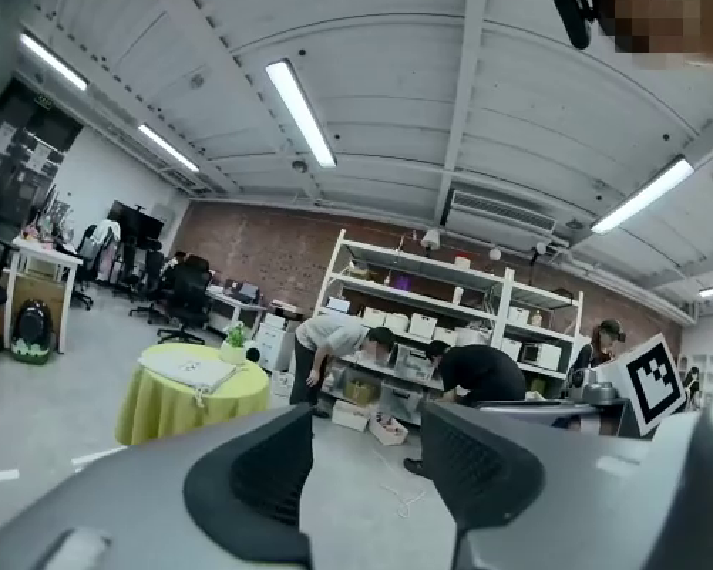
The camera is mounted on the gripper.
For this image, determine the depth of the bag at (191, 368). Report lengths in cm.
It's 62 centimetres away.
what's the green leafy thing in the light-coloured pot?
it's a small potted plant.
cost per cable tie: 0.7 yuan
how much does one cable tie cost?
one cable tie costs 0.7 yuan.
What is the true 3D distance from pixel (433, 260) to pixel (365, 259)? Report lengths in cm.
Estimated: 101 centimetres.
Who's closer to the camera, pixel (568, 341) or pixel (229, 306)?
Pixel (568, 341), it seems.
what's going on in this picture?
two people are bending over by some storage shelves in a workshop-like office, seen past the dark jaws of a gripper, with a round table off to the left.
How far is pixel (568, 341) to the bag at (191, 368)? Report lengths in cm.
roughly 317 centimetres
